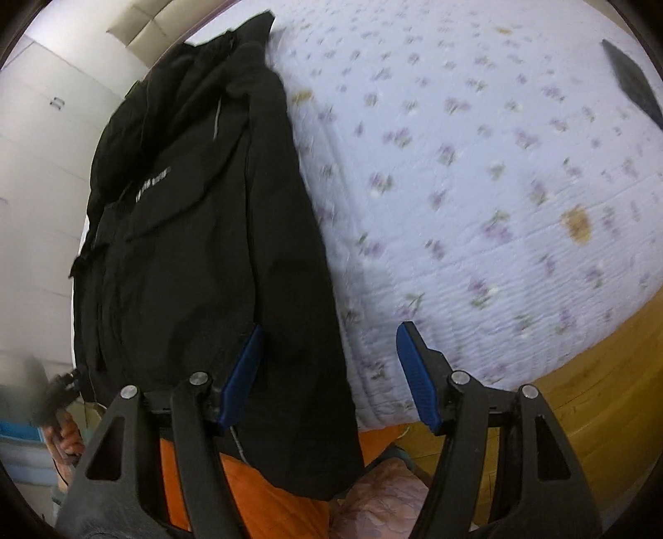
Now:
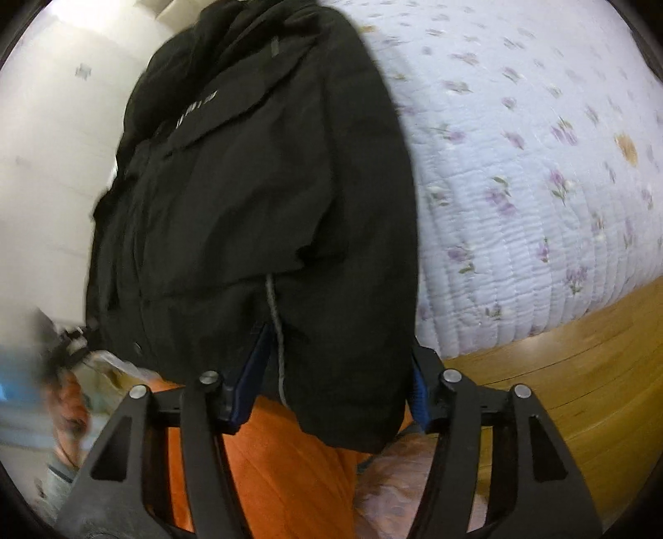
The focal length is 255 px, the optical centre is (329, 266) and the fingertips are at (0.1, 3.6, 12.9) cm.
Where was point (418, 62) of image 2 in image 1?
[348, 147]
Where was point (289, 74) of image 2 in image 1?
[223, 168]
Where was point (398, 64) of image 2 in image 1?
[327, 151]
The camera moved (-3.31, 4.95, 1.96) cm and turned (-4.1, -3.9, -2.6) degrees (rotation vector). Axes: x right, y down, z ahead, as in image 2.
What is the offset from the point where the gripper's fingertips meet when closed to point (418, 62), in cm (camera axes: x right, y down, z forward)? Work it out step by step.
Same point in image 1: (348, 147)
Lens distortion: too large to triangulate
Depth ≈ 11.6 cm
Right of the camera ≈ 5.7 cm
Down from the camera ≈ -13.0 cm
From the fingertips = (right, down, depth) − fingertips = (5.7, -13.0, 11.6) − (0.1, 3.6, 12.9) = (5.6, -16.6, -1.3) cm
Between the fingers? no
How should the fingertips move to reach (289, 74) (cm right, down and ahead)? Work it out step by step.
Same point in image 1: (223, 168)
Lens distortion: too large to triangulate
Depth ≈ 13.7 cm
Right of the camera ≈ -2.8 cm
Down from the camera ≈ -13.2 cm
From the fingertips = (right, down, depth) − fingertips = (-2.8, -13.2, 13.7) − (0.1, 3.6, 12.9) = (-2.9, -16.8, 0.8) cm
Between the fingers? no
